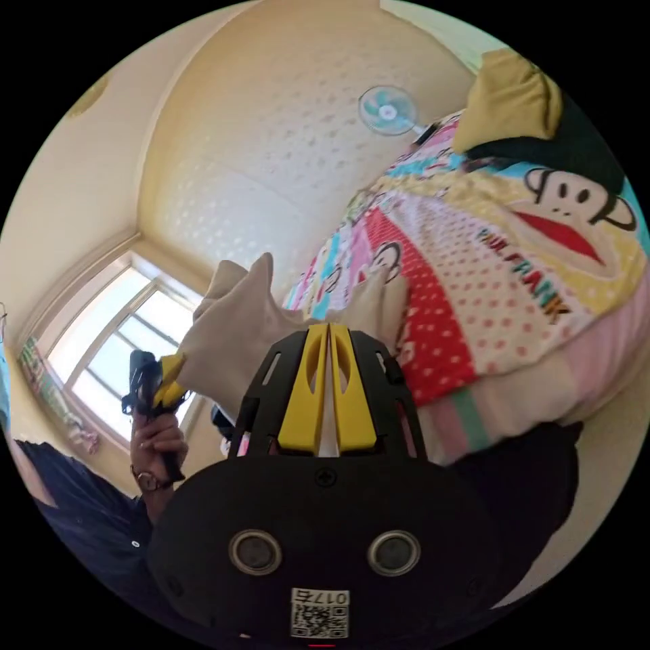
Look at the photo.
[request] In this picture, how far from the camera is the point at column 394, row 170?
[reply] around 84.0 cm
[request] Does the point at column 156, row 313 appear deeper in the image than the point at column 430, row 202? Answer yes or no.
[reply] yes
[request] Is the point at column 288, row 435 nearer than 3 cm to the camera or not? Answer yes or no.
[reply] no
